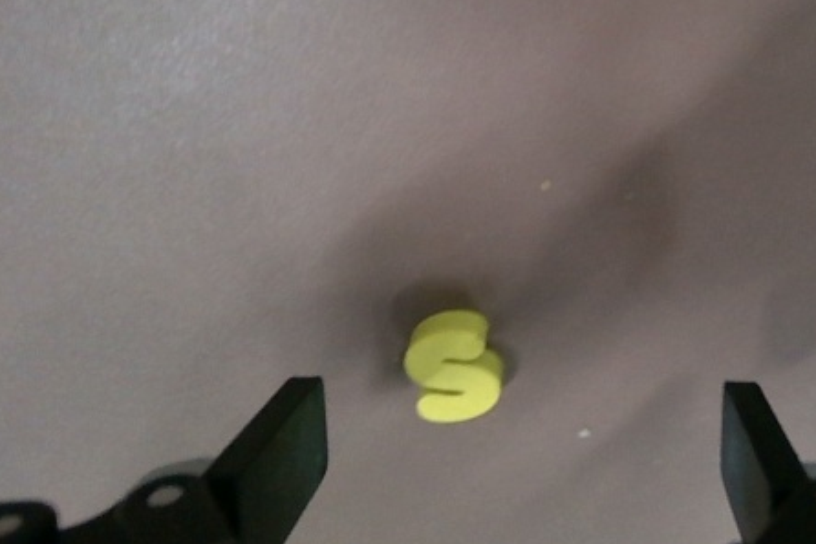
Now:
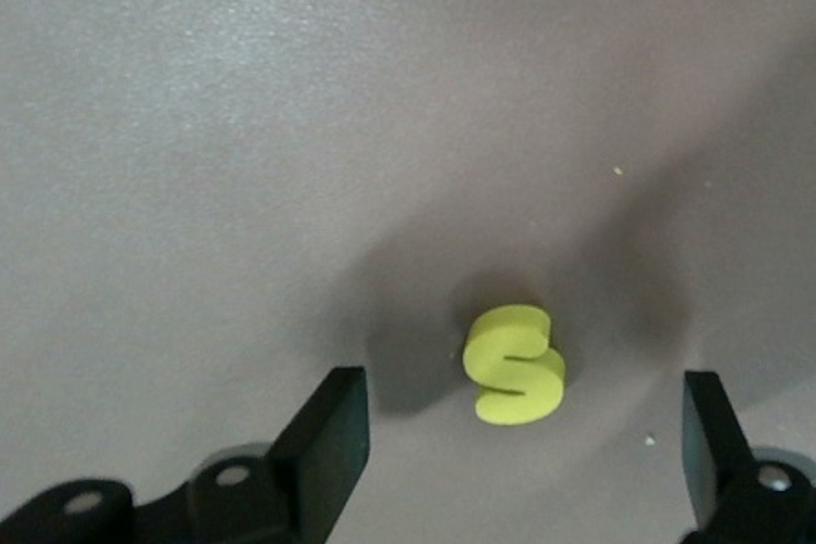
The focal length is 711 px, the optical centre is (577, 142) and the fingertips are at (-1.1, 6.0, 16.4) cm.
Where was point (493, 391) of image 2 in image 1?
[433, 391]
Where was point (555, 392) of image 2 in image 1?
[492, 391]
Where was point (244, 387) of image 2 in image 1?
[198, 394]
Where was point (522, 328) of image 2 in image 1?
[460, 333]
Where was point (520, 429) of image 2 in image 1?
[461, 425]
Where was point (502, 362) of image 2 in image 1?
[441, 364]
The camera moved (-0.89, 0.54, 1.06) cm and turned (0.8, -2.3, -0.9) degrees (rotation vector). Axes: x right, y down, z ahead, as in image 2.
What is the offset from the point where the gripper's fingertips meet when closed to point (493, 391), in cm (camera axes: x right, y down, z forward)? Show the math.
In image 1: (433, 391)
Lens distortion: small
With the camera's turn undone = (433, 391) rotated by (-0.8, 2.3, 0.9) degrees = (458, 398)
Shift in x = 458 - 493 = -35 px
Pixels from centre = 458 - 577 = -119 px
Depth = (focal length * move right - pixels from centre * move ahead) / shift = (711 * (-0.89) - (-119) * 1.06) / (-35) = (-632.79 - (-126.14)) / (-35) = -506.65 / (-35) = 14.5 cm
Right of the camera = (x - centre x) * depth / focal length = (493 - 577) * 14.5 / 711 = -1.7 cm
Down from the camera = (y - centre y) * depth / focal length = (391 - 142) * 14.5 / 711 = 5.1 cm
From the fingertips = (right, down, depth) - fingertips = (-1.7, 5.1, 14.5) - (-1.1, 6.0, 16.4) = (-0.6, -0.9, -1.9) cm
Is that point where the fingertips would close? maybe
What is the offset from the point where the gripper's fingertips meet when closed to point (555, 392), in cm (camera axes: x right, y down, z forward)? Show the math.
In image 1: (492, 391)
Lens distortion: small
With the camera's turn undone = (492, 391) rotated by (-0.8, 2.3, 0.9) degrees = (517, 400)
Shift in x = 517 - 555 = -38 px
Pixels from centre = 517 - 577 = -60 px
Depth = (focal length * move right - pixels from centre * move ahead) / shift = (711 * (-0.89) - (-60) * 1.06) / (-38) = (-632.79 - (-63.6)) / (-38) = -569.19 / (-38) = 15.0 cm
Right of the camera = (x - centre x) * depth / focal length = (555 - 577) * 15.0 / 711 = -0.5 cm
Down from the camera = (y - centre y) * depth / focal length = (392 - 142) * 15.0 / 711 = 5.3 cm
From the fingertips = (right, down, depth) - fingertips = (-0.5, 5.3, 15.0) - (-1.1, 6.0, 16.4) = (0.6, -0.7, -1.4) cm
Is that point where the fingertips would close? yes
